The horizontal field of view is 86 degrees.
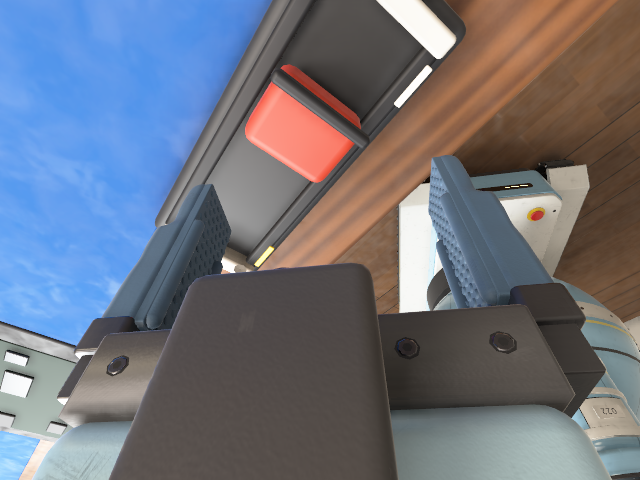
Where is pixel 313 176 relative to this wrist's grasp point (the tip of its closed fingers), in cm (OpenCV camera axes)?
(-0.6, -2.4, 8.0)

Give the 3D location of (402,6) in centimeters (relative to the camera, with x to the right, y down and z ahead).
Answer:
(4.6, -13.0, 19.2)

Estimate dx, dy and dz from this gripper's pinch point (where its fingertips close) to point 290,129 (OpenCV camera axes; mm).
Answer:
(-20, -50, 58)

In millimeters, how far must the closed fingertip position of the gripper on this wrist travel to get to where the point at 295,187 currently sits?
135

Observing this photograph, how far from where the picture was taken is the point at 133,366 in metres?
0.073

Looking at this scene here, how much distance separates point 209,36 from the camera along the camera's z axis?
0.780 ft

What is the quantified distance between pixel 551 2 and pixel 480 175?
2.995ft

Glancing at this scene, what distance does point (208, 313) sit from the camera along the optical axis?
0.052 m

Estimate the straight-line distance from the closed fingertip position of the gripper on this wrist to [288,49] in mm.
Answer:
123

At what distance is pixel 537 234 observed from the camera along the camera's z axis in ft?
3.372

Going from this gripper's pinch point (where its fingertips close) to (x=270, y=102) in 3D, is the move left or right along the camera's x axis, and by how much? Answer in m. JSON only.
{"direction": "left", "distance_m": 0.031}

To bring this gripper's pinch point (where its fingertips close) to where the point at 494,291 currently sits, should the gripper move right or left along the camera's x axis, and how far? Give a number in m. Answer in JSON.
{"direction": "right", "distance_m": 0.043}

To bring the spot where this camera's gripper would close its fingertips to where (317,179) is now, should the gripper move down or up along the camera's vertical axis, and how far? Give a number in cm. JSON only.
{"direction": "up", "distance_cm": 2.3}

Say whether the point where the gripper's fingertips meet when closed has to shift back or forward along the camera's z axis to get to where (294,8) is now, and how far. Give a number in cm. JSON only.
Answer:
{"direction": "forward", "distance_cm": 4.3}

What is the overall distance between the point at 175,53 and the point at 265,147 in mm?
101

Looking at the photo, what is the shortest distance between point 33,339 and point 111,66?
1.390 feet

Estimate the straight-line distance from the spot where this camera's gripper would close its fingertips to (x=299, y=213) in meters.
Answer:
0.140

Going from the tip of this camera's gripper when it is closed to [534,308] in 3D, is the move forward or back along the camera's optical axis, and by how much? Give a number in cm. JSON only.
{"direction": "back", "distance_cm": 7.8}

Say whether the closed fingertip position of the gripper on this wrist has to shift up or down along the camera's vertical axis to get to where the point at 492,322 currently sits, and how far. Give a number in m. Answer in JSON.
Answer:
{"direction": "down", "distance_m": 0.036}

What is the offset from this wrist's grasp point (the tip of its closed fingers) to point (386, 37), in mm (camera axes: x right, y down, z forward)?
(40, -107, 59)
